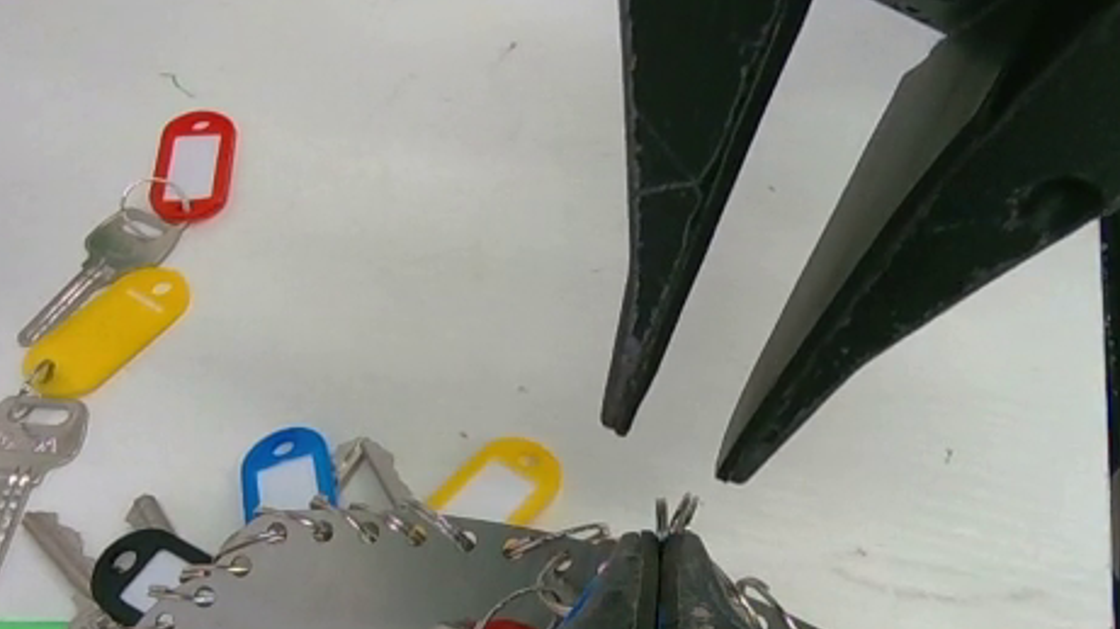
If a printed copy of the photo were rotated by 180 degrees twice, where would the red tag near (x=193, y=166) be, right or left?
left
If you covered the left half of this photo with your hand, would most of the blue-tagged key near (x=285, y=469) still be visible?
no
